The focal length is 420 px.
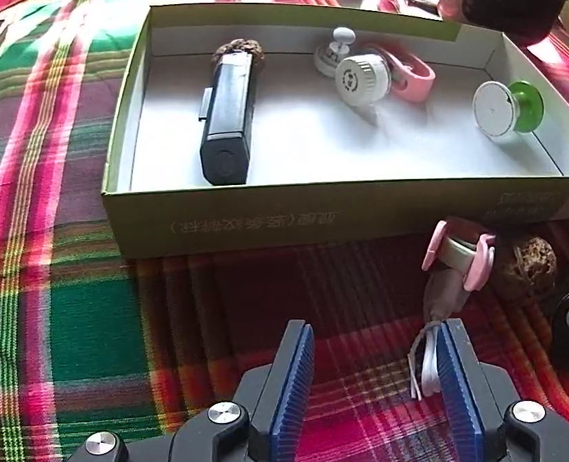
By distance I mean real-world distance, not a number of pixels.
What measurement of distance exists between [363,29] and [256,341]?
0.201 m

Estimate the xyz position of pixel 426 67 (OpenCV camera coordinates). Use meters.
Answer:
(0.083, -0.100, 0.233)

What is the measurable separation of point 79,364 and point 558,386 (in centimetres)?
18.3

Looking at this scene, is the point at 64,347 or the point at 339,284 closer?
the point at 64,347

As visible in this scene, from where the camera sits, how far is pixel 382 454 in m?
0.122

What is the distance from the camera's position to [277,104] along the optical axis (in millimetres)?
219

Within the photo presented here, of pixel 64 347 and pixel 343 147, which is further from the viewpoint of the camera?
pixel 343 147

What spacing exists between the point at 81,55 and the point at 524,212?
0.275 meters

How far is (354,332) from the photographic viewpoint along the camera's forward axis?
149mm

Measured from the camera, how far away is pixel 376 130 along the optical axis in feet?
0.709

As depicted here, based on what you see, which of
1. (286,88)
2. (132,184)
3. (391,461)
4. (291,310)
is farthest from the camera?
(286,88)

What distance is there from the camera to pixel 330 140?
207 millimetres

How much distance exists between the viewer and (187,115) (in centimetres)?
20.7

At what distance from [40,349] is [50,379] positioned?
12 mm

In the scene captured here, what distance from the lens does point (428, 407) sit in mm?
132

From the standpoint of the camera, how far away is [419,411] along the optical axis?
0.430 ft

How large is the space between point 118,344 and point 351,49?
216 mm

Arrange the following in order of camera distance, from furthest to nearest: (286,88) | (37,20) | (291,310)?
(37,20) > (286,88) > (291,310)

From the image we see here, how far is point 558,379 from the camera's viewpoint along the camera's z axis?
13.9 centimetres

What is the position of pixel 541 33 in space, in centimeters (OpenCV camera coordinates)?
(22.6, -18.3, 30.2)

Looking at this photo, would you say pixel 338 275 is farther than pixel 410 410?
Yes

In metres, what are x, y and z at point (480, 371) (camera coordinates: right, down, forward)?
(0.044, 0.033, 0.086)
